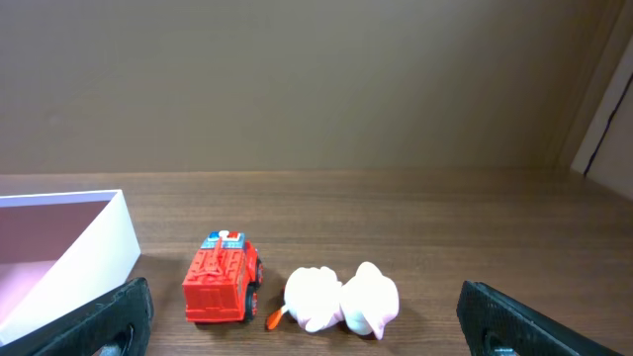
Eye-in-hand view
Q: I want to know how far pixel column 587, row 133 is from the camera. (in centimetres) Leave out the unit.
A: 62.4
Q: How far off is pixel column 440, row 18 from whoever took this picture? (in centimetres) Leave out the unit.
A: 53.9
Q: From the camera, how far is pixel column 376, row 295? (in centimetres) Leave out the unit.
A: 27.7
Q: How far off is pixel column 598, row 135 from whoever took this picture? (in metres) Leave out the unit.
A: 0.604
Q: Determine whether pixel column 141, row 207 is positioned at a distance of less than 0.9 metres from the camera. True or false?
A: True
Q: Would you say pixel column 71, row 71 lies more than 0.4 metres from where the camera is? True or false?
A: True
